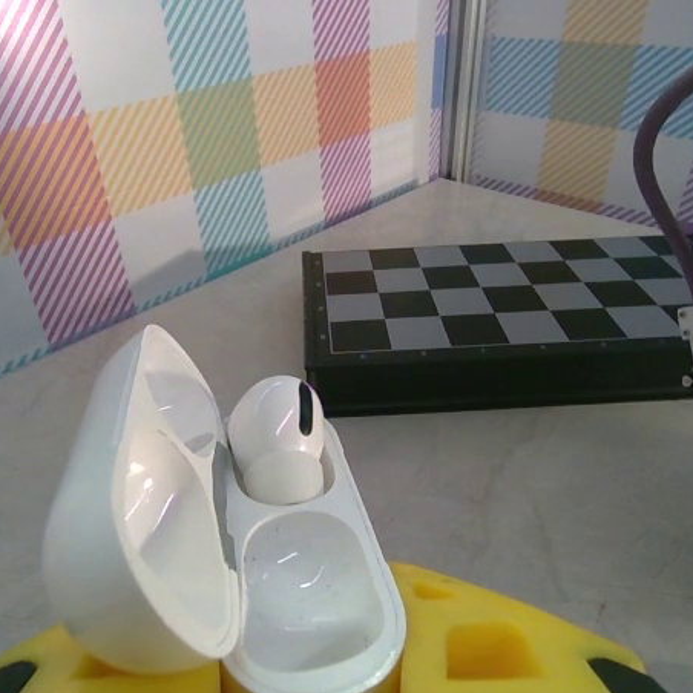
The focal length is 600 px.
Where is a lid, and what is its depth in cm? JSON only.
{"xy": [141, 586], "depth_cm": 5.3}
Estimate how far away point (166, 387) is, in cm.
9.1
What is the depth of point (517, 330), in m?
0.416
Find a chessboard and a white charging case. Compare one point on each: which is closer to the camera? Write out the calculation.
Chessboard: pixel (545, 322), depth: about 42.2 cm
White charging case: pixel (177, 574), depth: about 6.2 cm
Depths: 6.2 < 42.2
Answer: white charging case
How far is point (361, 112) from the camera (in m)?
0.703
